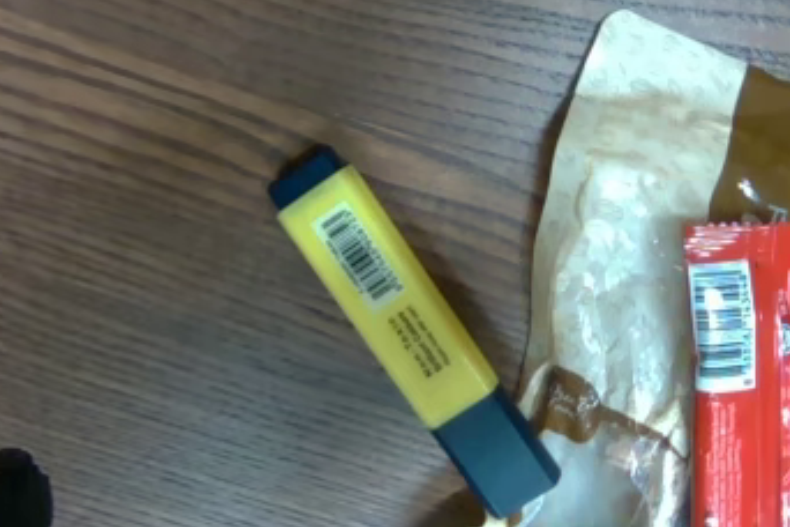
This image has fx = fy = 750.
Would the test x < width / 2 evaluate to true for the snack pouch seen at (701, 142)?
no
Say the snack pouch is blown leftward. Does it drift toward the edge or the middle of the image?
the middle
